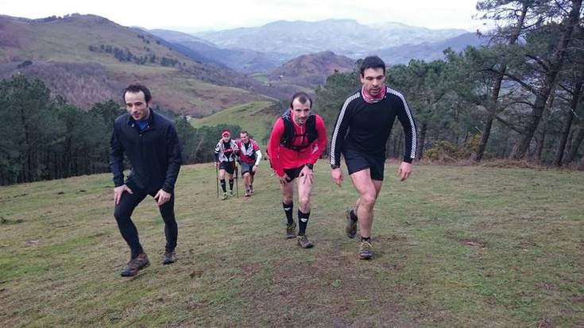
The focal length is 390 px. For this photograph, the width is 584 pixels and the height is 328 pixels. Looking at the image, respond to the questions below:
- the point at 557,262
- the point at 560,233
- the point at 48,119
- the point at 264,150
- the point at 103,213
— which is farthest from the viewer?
the point at 264,150

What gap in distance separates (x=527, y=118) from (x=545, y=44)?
225 inches

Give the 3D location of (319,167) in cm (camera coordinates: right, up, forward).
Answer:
(163, -24, 2367)

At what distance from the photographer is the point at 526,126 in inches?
840

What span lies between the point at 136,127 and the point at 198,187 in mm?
14431

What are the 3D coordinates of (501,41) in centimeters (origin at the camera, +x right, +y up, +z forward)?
(1054, 615, 1972)

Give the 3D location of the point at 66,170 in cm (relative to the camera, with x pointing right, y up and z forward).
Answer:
(-2903, -82, 5047)

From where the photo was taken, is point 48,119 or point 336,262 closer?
point 336,262

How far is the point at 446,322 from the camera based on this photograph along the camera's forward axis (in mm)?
3912

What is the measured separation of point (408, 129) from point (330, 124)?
4060 cm

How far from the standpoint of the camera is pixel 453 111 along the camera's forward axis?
27281 mm

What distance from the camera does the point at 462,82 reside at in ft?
68.1

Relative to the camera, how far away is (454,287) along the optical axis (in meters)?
4.64

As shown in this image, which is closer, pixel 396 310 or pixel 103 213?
pixel 396 310

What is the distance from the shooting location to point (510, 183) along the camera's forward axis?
12.7 metres

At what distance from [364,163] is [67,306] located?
171 inches

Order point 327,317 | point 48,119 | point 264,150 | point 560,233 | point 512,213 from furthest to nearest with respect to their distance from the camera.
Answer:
point 264,150
point 48,119
point 512,213
point 560,233
point 327,317

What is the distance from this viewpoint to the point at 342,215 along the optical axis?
906 centimetres

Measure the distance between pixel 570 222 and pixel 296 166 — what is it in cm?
518

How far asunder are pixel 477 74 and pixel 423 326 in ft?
62.8

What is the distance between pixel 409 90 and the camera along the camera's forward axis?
3688 cm

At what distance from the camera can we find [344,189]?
1341 cm

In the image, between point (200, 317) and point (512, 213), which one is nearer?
point (200, 317)
